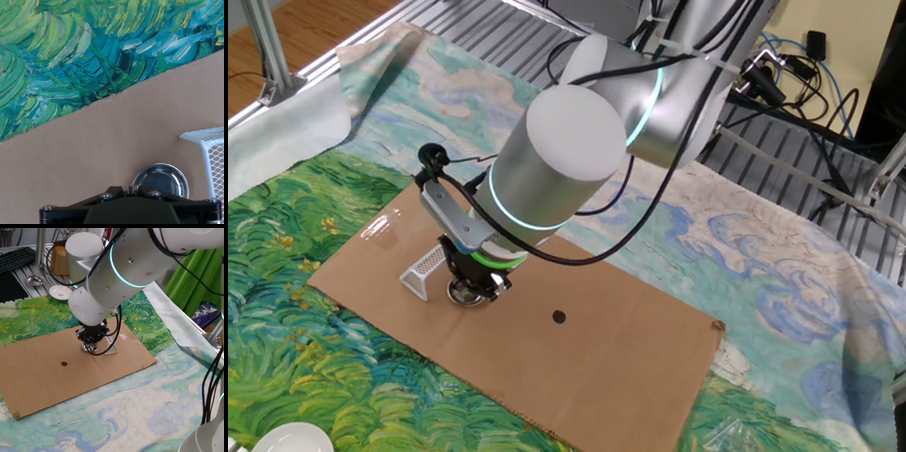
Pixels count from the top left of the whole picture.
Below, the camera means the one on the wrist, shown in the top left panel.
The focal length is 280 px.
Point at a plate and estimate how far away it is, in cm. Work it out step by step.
Position in the image: (162, 182)
Edge pixels: (141, 172), (187, 184)
Apparent size = sqrt((187 - 141)**2 + (184 - 172)**2) = 48 px
Physical size ~ 5.2 cm
Depth = focal length * physical size / apparent size = 280 * 5.2 / 48 = 30.3 cm
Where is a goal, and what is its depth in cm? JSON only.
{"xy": [219, 163], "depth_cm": 30.7}
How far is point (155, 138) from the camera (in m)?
0.302
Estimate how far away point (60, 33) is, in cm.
28.7
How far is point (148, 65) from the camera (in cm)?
30.3
